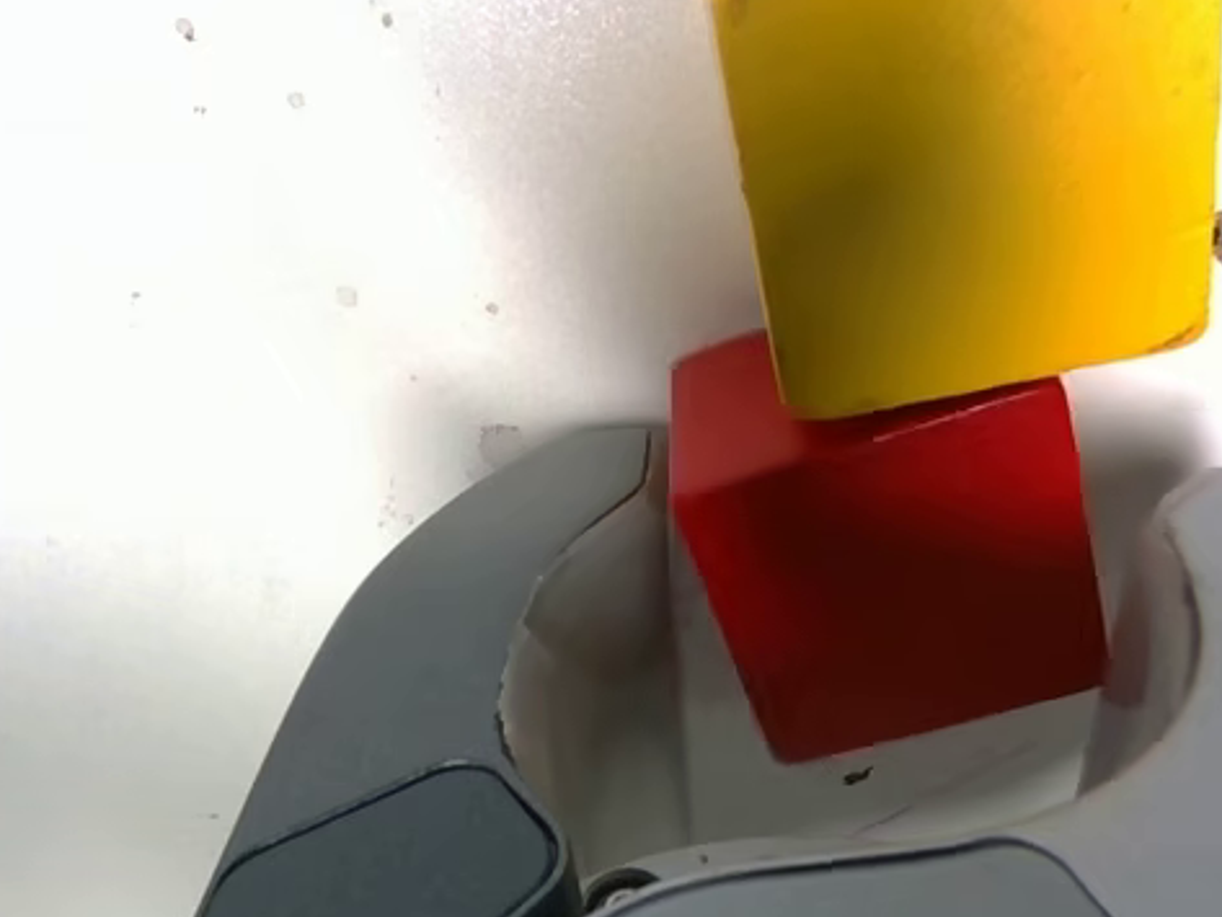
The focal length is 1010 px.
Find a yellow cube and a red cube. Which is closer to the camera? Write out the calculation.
Yellow cube: pixel (972, 96), depth ~ 8.5 cm
Red cube: pixel (892, 559), depth ~ 10.7 cm
Compare the depths: 8.5 < 10.7
Answer: yellow cube
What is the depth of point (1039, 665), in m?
0.113
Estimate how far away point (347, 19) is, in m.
0.117
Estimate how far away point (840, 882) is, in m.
0.060
